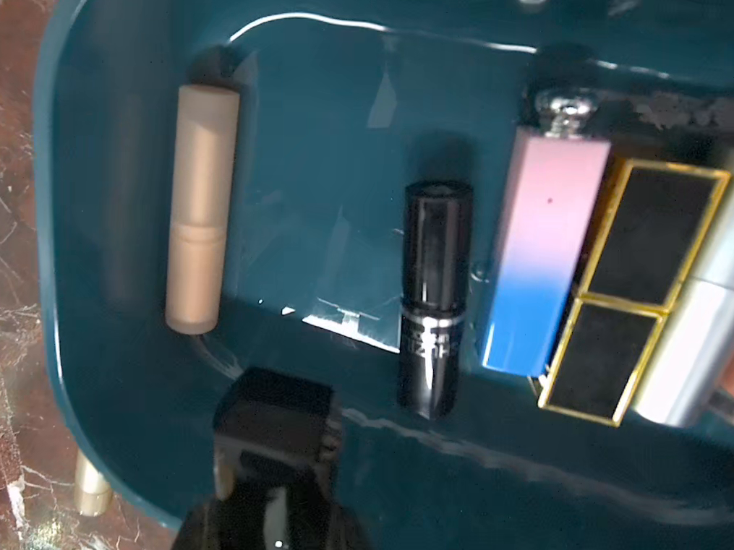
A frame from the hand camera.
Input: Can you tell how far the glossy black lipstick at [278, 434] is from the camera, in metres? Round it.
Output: 0.07 metres
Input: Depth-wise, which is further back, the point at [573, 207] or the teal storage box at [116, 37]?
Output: the point at [573, 207]
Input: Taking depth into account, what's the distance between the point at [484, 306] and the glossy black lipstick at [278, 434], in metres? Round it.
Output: 0.11 metres
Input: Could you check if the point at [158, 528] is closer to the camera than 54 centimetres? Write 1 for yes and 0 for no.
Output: 1
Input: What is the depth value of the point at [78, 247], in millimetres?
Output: 129 millimetres
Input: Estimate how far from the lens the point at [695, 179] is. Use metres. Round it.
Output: 0.14 metres
